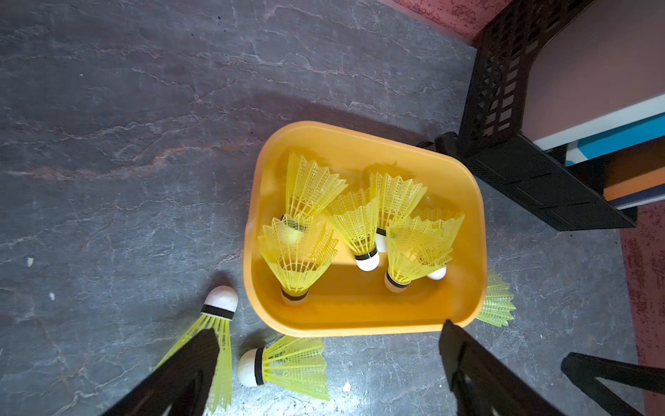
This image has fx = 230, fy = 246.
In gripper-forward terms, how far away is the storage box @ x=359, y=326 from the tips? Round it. 7 cm
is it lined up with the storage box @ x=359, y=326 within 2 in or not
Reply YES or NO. NO
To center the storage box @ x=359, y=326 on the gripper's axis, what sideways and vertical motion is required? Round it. 2 cm to the right and 8 cm down
